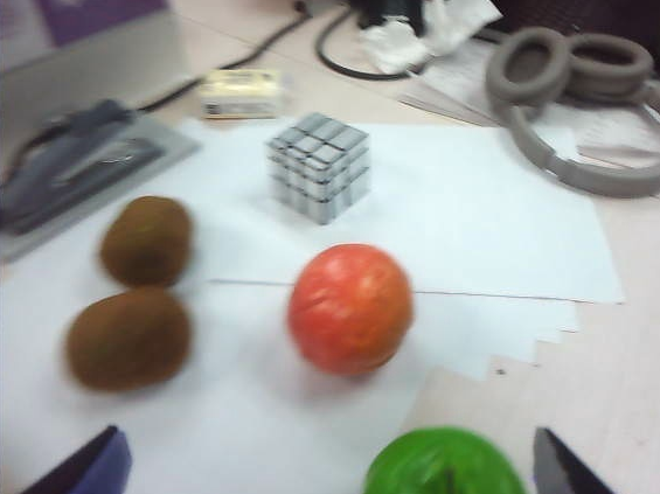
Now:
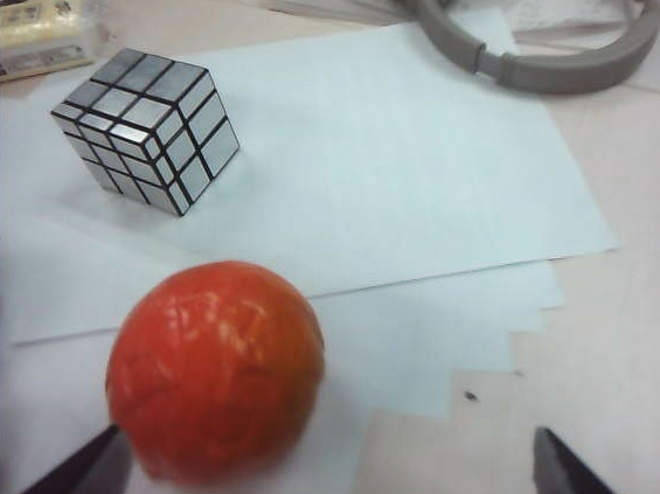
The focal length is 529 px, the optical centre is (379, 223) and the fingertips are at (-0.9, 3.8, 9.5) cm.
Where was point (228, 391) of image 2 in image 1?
[361, 309]
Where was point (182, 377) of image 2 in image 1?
[337, 296]
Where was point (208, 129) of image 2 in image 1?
[357, 172]
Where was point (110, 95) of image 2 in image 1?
[306, 139]
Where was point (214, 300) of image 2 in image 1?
[360, 261]
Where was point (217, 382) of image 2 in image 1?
[356, 302]
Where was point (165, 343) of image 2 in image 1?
[329, 277]
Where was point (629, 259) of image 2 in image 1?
[633, 312]
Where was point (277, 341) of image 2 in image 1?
[393, 290]
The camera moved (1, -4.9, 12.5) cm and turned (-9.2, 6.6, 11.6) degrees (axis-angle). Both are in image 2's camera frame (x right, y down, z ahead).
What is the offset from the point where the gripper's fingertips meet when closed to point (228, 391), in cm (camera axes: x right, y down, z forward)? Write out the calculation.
In image 1: (361, 309)
Lens distortion: small
Corrected for the turn = (361, 309) rotated by (9.2, -6.6, -11.6) degrees = (310, 232)
Shift in y = 232 − 391 = -159 px
Pixels from centre = 232 − 223 = 9 px
Depth = (focal length × move down − pixels from centre × move ahead) ÷ shift = (529 × (-4.9) − 9 × 12.5) ÷ (-159) = (-2592.1 − 112.5) ÷ (-159) = -2704.6 ÷ (-159) = 17.0 cm
Right of the camera = (x − centre x) × depth ÷ focal length = (228 − 379) × 17.0 ÷ 529 = -4.9 cm
Down from the camera = (y − centre y) × depth ÷ focal length = (391 − 223) × 17.0 ÷ 529 = 5.4 cm
Offset = (right, down, depth) − fingertips = (-4.9, 5.4, 17.0) − (-0.9, 3.8, 9.5) = (-4.0, 1.6, 7.5) cm
Would closing now pinch that exact spot? no
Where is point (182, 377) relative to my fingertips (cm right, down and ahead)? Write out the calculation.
In image 1: (337, 296)
Lens distortion: small
Corrected for the turn = (337, 296) rotated by (9.2, -6.6, -11.6) degrees = (283, 225)
Shift in y = 225 − 377 = -152 px
Pixels from centre = 225 − 223 = 2 px
Depth = (focal length × move down − pixels from centre × move ahead) ÷ shift = (529 × (-4.9) − 2 × 12.5) ÷ (-152) = (-2592.1 − 25) ÷ (-152) = -2617.1 ÷ (-152) = 17.2 cm
Right of the camera = (x − centre x) × depth ÷ focal length = (182 − 379) × 17.2 ÷ 529 = -6.4 cm
Down from the camera = (y − centre y) × depth ÷ focal length = (377 − 223) × 17.2 ÷ 529 = 5.0 cm
Offset = (right, down, depth) − fingertips = (-6.4, 5.0, 17.2) − (-0.9, 3.8, 9.5) = (-5.5, 1.2, 7.7) cm
Would closing now pinch that exact spot? no
